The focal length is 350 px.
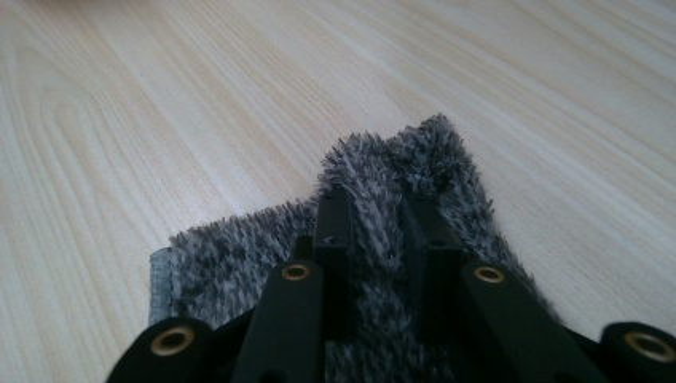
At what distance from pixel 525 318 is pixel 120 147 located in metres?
0.157

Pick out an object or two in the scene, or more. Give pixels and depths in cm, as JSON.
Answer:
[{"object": "cloth", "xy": [239, 264], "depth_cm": 9.5}]

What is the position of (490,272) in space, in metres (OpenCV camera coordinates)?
(0.031, 0.016, 0.070)

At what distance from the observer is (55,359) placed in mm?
116

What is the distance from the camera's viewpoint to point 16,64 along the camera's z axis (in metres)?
0.173

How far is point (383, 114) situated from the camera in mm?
135

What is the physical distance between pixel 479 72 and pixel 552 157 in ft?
0.142

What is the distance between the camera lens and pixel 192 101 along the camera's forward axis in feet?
0.493

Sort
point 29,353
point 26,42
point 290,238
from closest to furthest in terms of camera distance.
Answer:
1. point 290,238
2. point 29,353
3. point 26,42

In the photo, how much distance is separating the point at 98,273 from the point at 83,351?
1.03 inches

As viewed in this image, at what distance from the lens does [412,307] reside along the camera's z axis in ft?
0.262

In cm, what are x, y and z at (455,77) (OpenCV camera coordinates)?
(4.7, -4.6, 13.7)

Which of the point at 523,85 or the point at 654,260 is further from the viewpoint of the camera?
the point at 523,85

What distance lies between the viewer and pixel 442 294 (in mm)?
74

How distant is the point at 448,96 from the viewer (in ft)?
0.442

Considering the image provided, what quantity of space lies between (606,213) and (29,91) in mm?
247

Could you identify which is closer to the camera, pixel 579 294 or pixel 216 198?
pixel 579 294

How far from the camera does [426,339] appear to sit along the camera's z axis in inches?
3.05
